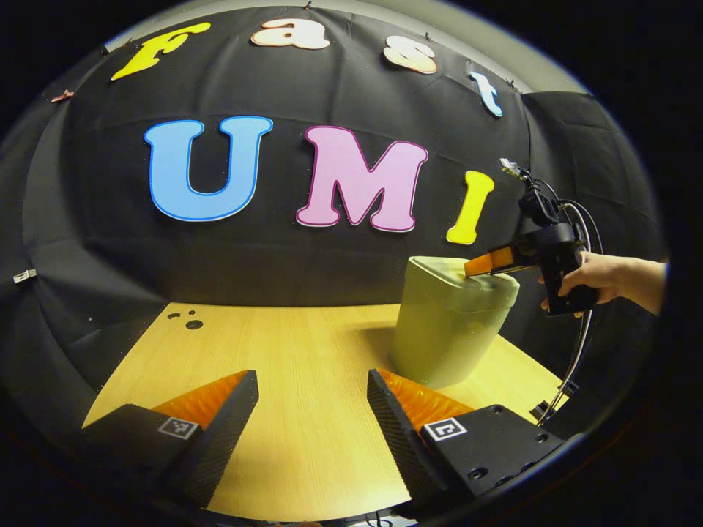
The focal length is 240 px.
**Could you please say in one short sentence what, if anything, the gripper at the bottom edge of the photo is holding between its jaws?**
The gripper at the bottom edge is open and is not holding anything.

**Checking: how far is the pale green desktop bin @ <450, 326> from my camera right now?**
15.0 inches

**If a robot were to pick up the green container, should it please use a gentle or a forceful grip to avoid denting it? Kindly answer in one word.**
Gentle

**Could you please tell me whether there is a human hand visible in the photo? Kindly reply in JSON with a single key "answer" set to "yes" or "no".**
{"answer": "yes"}

**Depth reading at the wooden table @ <293, 344>?**
22.0 inches

**The surface at <280, 212> — depth?**
22.4 inches

